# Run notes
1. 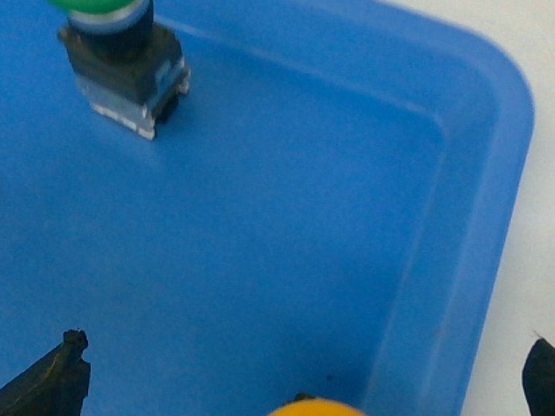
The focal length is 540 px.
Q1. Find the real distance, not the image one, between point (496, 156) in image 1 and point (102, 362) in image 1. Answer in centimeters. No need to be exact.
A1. 16 centimetres

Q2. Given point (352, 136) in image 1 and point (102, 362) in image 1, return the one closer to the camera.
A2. point (102, 362) in image 1

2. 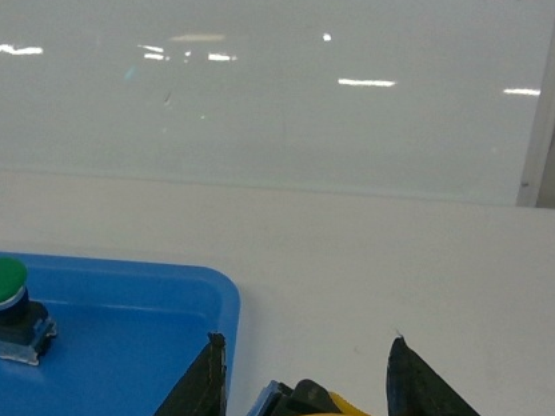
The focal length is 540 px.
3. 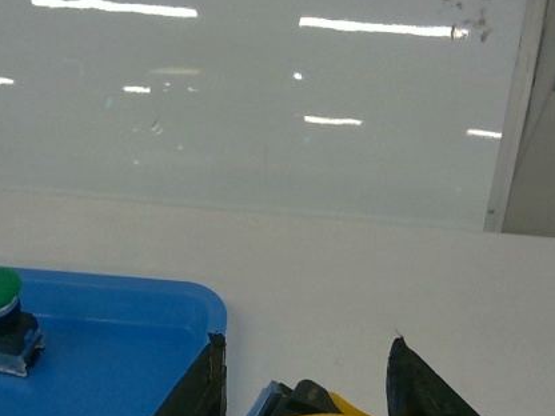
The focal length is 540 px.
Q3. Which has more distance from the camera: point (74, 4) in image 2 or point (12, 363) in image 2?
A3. point (74, 4) in image 2

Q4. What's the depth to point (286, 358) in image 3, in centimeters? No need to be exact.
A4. 40 centimetres

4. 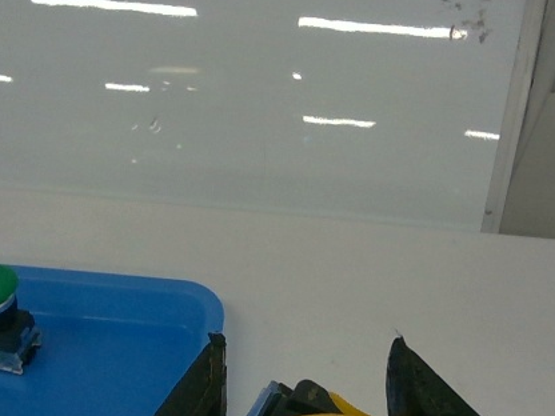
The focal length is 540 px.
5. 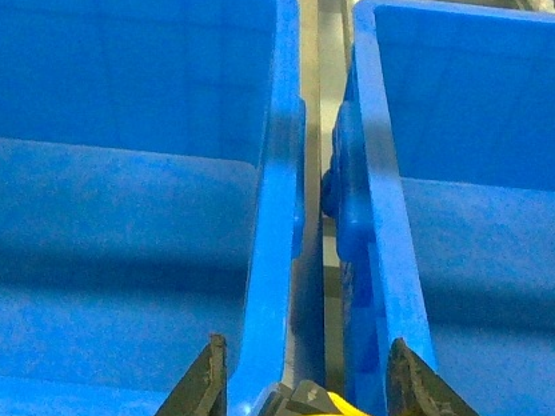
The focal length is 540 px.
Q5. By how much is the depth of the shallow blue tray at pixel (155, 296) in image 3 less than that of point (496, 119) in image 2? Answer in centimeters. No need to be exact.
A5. 12 centimetres

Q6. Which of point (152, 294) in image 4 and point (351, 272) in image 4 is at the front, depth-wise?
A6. point (152, 294) in image 4

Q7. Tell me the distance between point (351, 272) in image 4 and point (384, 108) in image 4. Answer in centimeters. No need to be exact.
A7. 17 centimetres

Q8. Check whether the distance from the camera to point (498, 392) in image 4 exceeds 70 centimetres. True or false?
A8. false

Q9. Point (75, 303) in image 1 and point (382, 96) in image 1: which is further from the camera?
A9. point (382, 96) in image 1

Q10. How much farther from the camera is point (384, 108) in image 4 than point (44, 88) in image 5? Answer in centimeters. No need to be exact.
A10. 11 centimetres

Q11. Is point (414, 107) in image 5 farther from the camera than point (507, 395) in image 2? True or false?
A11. true

